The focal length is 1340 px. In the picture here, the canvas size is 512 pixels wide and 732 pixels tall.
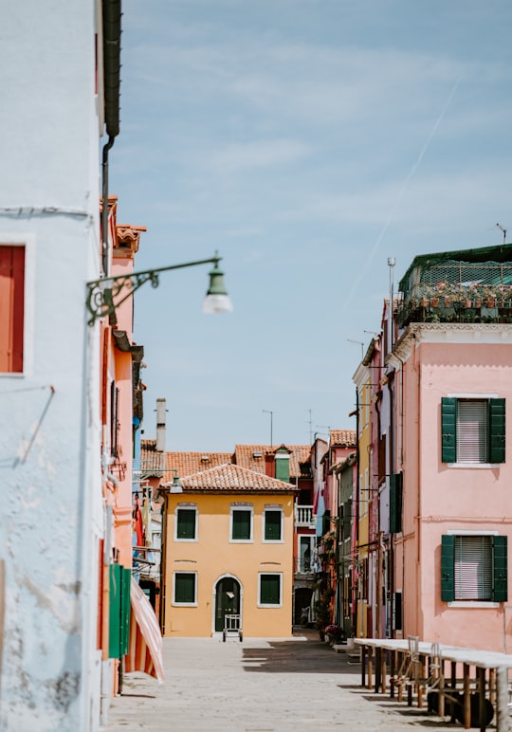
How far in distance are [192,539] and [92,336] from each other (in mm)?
48265

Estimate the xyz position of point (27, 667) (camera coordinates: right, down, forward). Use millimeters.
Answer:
(-2224, 2937, 13031)

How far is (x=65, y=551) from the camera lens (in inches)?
522

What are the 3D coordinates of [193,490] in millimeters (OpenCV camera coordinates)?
(-2833, 5687, 60938)

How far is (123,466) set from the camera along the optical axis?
24.3 m

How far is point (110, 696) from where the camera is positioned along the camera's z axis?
22.5 m

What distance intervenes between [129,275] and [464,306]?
65.1ft

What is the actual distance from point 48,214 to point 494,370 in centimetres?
1970

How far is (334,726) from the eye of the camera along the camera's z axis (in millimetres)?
19906

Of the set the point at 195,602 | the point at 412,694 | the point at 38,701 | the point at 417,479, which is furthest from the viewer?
the point at 195,602

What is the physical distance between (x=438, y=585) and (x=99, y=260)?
17.4m

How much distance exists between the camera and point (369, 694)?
26688 mm

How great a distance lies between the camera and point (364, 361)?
145 feet

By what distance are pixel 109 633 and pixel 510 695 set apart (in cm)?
761

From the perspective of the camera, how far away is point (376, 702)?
2483 centimetres

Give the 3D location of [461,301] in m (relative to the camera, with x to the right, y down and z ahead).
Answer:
(4.91, -1.55, 31.95)

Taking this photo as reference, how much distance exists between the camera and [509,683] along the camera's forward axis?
21203 millimetres

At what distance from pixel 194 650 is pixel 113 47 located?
33182mm

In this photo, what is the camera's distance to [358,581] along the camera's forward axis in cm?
4788

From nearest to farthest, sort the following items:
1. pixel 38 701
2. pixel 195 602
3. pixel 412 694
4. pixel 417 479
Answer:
pixel 38 701 → pixel 412 694 → pixel 417 479 → pixel 195 602

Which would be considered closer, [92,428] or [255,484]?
[92,428]

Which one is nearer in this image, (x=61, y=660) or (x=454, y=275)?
(x=61, y=660)
